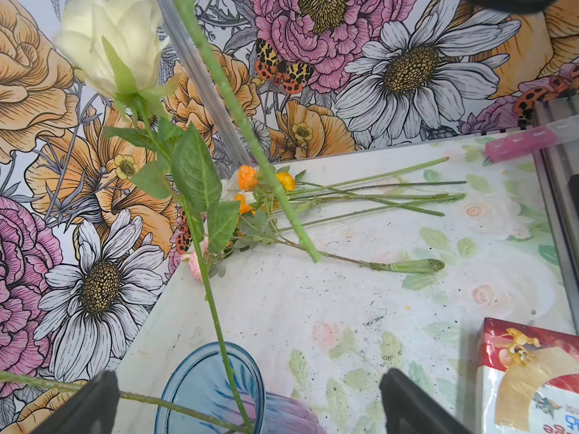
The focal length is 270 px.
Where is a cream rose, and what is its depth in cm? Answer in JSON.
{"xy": [121, 21], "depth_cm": 18.6}
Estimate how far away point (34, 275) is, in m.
0.491
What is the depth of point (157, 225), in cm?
69.7
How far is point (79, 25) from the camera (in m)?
0.185
